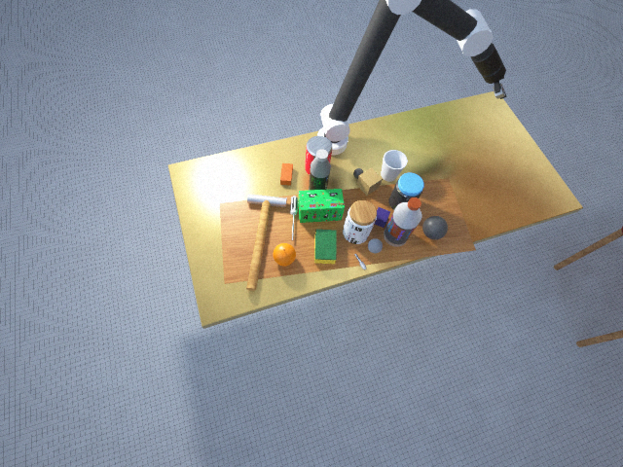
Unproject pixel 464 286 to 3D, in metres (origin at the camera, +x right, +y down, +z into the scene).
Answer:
(0.755, 0.261, 1.824)

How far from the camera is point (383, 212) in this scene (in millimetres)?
1036

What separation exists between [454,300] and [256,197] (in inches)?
47.35

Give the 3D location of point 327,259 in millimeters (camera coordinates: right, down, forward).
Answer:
(42, 67, 969)

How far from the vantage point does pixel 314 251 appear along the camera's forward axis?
0.989 meters

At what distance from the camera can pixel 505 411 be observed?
1.587 meters

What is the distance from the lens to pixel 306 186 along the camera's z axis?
110.4 centimetres

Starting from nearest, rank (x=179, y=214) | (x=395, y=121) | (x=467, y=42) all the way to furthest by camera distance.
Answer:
(x=467, y=42), (x=179, y=214), (x=395, y=121)

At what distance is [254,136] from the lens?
2.159 meters

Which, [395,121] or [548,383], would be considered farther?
[548,383]

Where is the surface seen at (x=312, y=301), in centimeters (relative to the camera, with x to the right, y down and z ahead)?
(0.7, 32.0, 175.1)

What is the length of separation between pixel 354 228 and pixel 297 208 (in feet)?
0.640

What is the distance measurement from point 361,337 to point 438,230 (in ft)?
2.801

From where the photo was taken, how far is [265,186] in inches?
43.15

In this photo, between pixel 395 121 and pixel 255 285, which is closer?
pixel 255 285

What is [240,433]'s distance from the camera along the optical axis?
58.93 inches

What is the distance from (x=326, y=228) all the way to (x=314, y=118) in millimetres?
1381

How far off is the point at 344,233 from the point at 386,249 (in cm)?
12.8

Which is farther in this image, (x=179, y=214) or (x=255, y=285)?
(x=179, y=214)

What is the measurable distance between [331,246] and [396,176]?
1.022 ft

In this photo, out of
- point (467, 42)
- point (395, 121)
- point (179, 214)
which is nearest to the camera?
point (467, 42)

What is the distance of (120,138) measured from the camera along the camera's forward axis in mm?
2101

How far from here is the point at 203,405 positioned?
153.4 cm
